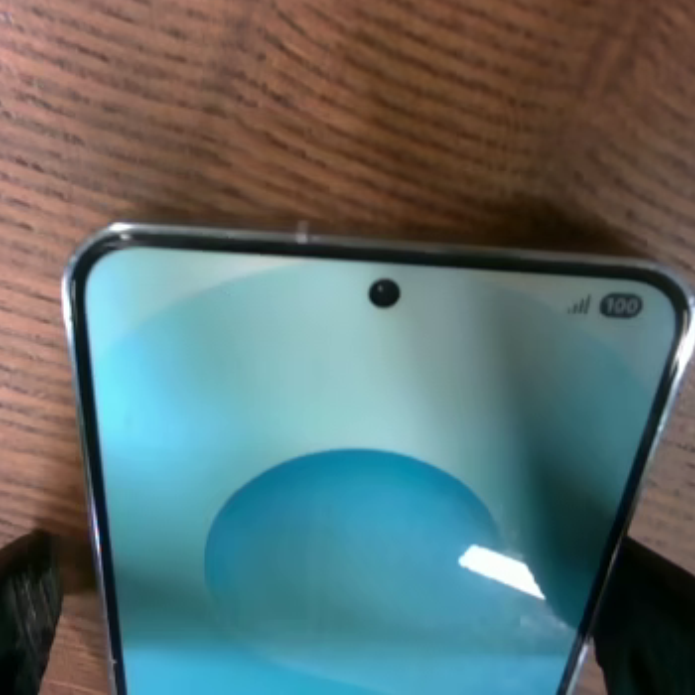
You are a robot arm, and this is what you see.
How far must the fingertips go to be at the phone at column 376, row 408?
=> about 0.035 m
